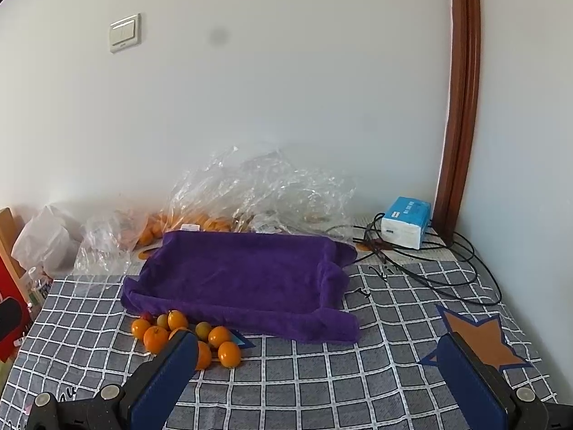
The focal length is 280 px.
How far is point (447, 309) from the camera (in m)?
0.423
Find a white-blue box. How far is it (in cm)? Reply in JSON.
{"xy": [404, 224], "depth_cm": 55.9}
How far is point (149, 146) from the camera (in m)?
0.558
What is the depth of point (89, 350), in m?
0.324
